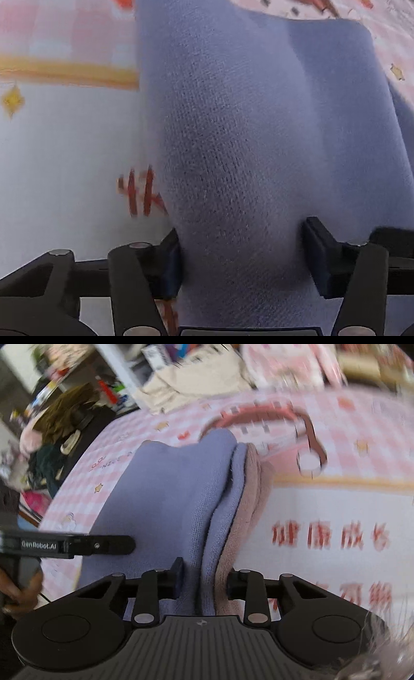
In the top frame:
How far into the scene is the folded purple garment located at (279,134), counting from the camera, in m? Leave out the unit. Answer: 0.158
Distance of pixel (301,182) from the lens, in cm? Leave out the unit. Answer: 15.7
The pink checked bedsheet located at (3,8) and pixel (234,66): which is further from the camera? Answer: pink checked bedsheet located at (3,8)
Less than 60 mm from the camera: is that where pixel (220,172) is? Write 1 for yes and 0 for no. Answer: 0
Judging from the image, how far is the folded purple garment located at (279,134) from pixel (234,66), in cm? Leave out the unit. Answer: 3.6
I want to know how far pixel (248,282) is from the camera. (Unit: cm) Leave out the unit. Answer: 13.0
